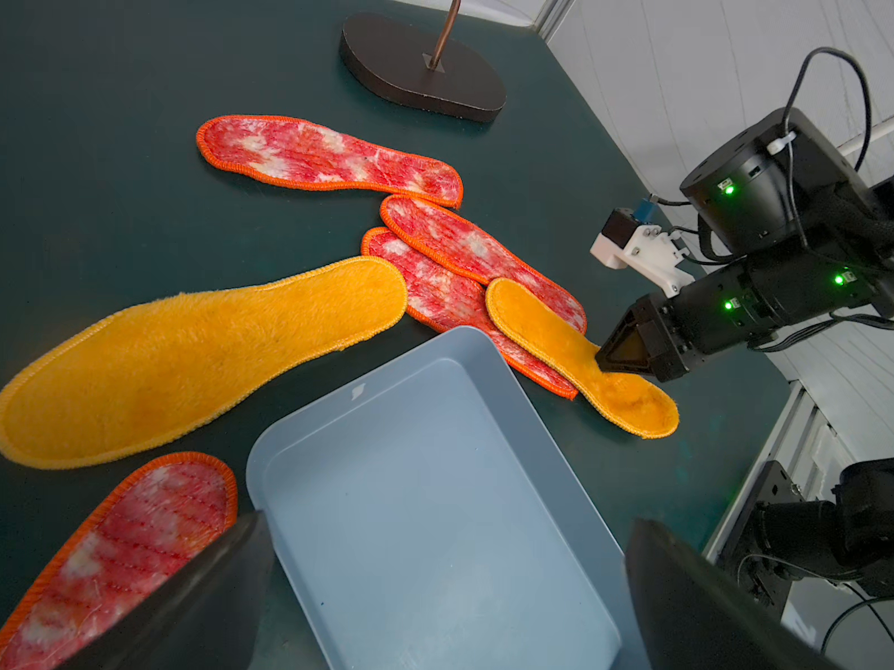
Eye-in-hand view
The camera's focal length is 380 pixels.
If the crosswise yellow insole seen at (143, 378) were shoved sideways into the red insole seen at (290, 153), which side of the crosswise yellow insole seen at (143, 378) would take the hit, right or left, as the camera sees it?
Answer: Right.
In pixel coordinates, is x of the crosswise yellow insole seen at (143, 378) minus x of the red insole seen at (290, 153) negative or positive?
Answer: Negative.
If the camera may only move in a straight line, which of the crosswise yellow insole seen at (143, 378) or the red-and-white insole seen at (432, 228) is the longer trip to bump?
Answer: The red-and-white insole.
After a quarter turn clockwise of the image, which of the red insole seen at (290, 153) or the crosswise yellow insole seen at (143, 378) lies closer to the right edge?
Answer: The red insole.
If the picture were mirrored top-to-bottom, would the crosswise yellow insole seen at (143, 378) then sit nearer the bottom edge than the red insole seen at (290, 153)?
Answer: No.
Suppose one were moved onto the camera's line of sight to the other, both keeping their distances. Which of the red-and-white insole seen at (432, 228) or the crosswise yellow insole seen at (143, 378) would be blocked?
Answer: The red-and-white insole.
